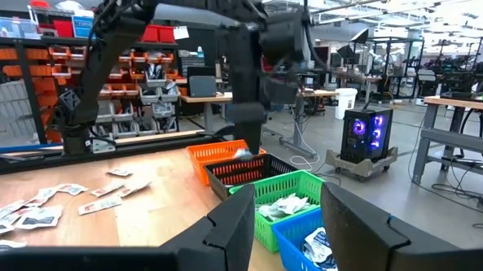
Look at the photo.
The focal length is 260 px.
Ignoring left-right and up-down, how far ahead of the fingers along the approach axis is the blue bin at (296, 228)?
18.0 cm

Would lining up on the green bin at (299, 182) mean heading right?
yes

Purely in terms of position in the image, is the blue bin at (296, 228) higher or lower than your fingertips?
lower

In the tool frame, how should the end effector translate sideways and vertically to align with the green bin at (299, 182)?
5.6 cm right / 16.9 cm down

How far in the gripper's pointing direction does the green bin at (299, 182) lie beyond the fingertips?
32.7 cm

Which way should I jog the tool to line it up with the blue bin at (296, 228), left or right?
right

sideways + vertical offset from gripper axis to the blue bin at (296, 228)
3.2 cm right / 15.6 cm down

